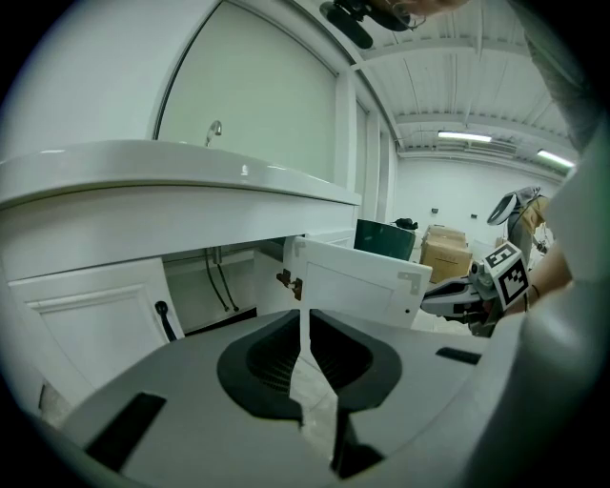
From the lens, the spot at (x=195, y=255) is about 0.543 meters away.
The estimated depth of the spot at (x=211, y=204) from the camera is 0.192 meters.
In camera coordinates, the spot at (x=395, y=199) has a depth of 3.655 meters.
